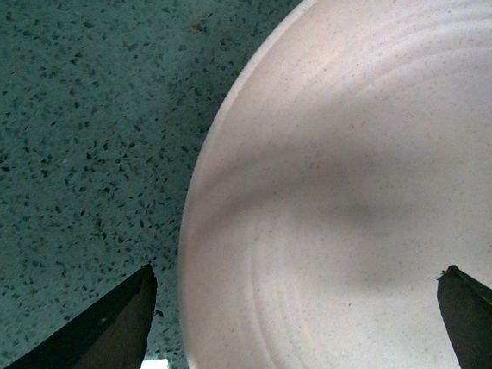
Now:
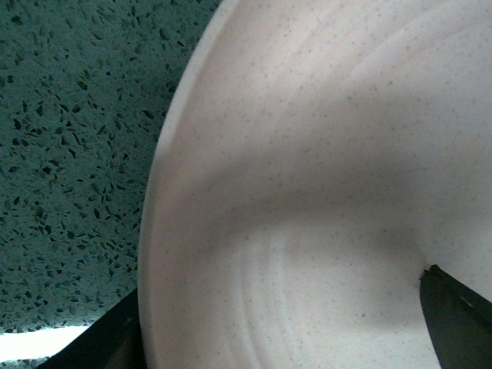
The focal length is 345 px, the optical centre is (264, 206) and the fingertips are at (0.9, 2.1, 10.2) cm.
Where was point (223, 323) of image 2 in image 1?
[236, 304]
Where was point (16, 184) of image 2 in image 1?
[83, 201]
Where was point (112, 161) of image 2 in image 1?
[155, 183]
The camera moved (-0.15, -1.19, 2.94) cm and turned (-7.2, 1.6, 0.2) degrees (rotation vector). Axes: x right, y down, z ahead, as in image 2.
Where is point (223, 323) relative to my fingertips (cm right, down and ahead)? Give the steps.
In image 1: (236, 304)
Lens distortion: small
Without the rotation = (236, 304) rotated by (7.2, -1.6, -0.2) degrees = (227, 259)
Shift in y = 259 - 323 = -64 px
Pixels from centre = 259 - 206 = 53 px
Depth = (focal length * move down - pixels from centre * move ahead) / shift = (345 * (-1.19) - 53 * 2.94) / (-64) = (-410.55 - 155.82) / (-64) = -566.37 / (-64) = 8.8 cm
Right of the camera = (x - centre x) * depth / focal length = (223 - 264) * 8.8 / 345 = -1.0 cm
Down from the camera = (y - centre y) * depth / focal length = (323 - 206) * 8.8 / 345 = 3.0 cm
Offset = (right, down, depth) - fingertips = (-1.0, 3.0, 8.8) - (0.9, 2.1, 10.2) = (-1.9, 0.9, -1.4) cm
Between the fingers? yes
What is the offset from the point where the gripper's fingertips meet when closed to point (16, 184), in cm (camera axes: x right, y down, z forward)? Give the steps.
In image 1: (83, 201)
Lens distortion: small
Without the rotation = (83, 201) rotated by (7.2, -1.6, -0.2) degrees = (69, 158)
Shift in x = 69 - 16 = 53 px
Pixels from centre = 69 - 264 = -195 px
Depth = (focal length * move right - pixels from centre * move ahead) / shift = (345 * (-0.15) - (-195) * 2.94) / 53 = (-51.75 - (-573.3)) / 53 = 521.55 / 53 = 9.8 cm
Right of the camera = (x - centre x) * depth / focal length = (16 - 264) * 9.8 / 345 = -7.0 cm
Down from the camera = (y - centre y) * depth / focal length = (184 - 206) * 9.8 / 345 = -0.6 cm
Offset = (right, down, depth) - fingertips = (-7.0, -0.6, 9.8) - (0.9, 2.1, 10.2) = (-7.9, -2.7, -0.4) cm
Between the fingers? no
